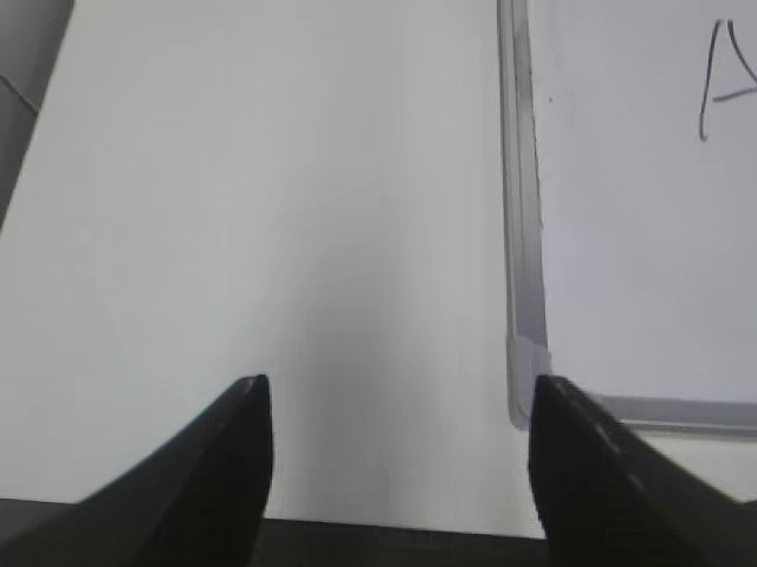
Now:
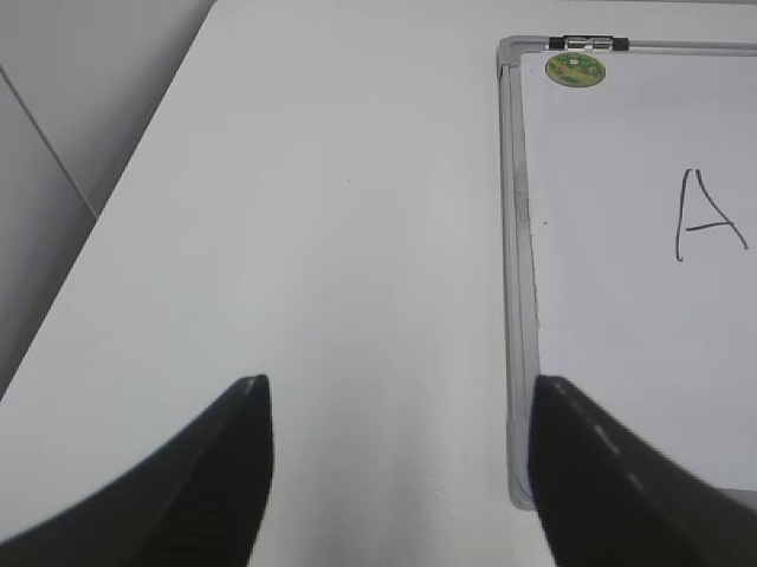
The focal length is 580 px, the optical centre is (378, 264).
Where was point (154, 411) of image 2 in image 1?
[125, 343]
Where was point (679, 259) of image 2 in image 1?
[703, 137]
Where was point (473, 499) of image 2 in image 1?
[470, 419]
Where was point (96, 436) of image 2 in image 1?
[66, 372]
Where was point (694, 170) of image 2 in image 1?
[726, 22]
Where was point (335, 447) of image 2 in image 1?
[322, 371]
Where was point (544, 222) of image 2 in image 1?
[549, 99]
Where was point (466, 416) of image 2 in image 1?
[462, 331]
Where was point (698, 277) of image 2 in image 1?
[723, 157]
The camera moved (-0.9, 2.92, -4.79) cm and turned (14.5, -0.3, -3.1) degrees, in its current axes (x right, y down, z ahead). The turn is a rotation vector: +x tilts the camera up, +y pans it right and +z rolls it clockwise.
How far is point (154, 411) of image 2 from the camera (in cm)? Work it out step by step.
In image 1: (125, 343)
Lens distortion: small
Corrected for the turn = (125, 343) rotated by (-14.5, 0.3, 3.1) degrees = (103, 486)
Shift in y = 486 - 411 = 75 px
Pixels from centre = 486 - 264 = 222 px
Depth = (focal length * move down - pixels from centre * move ahead) / shift = (580 * 2.92 - 222 * (-4.79)) / 75 = (1693.6 - (-1063.38)) / 75 = 2756.98 / 75 = 36.8 cm
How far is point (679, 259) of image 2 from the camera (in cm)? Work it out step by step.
In image 1: (703, 137)
Lens distortion: small
Corrected for the turn = (703, 137) rotated by (-14.5, 0.3, 3.1) degrees = (703, 303)
Shift in y = 303 - 259 = 44 px
Pixels from centre = 303 - 264 = 39 px
Depth = (focal length * move down - pixels from centre * move ahead) / shift = (580 * 2.92 - 39 * (-4.79)) / 44 = (1693.6 - (-186.81)) / 44 = 1880.41 / 44 = 42.7 cm
